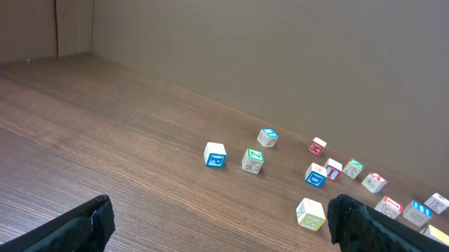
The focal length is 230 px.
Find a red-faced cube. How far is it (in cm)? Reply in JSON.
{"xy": [332, 166], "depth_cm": 47.0}
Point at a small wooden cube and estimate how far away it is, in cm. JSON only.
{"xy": [311, 216], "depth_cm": 33.1}
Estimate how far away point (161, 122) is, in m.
0.463
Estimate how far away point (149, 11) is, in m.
0.587
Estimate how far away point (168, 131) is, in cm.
44.0
